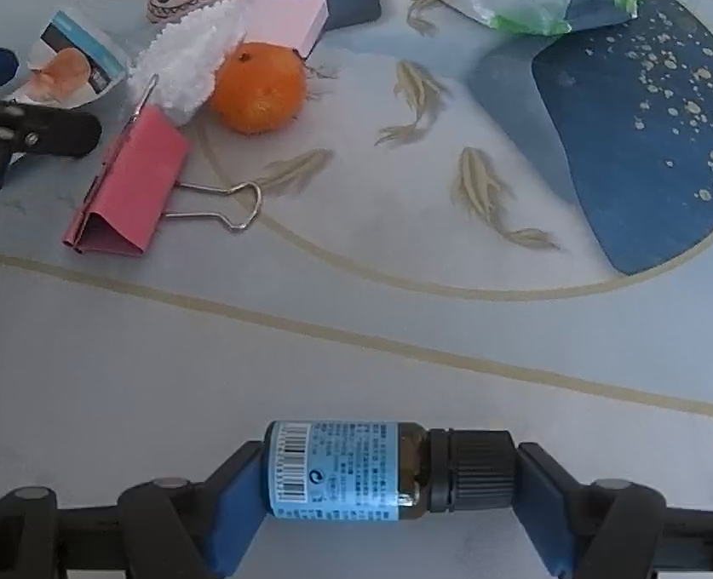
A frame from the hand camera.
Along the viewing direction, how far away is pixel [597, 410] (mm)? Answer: Around 172 millimeters.
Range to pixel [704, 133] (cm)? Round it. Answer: Looks like 23 centimeters.
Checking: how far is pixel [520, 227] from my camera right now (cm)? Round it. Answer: The camera is 21 centimeters from pixel [520, 227].
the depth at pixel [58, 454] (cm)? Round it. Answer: 18 centimeters, roughly.
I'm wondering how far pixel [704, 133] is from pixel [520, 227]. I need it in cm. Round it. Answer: It comes to 10 centimeters.
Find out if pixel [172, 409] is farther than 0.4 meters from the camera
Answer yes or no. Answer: no
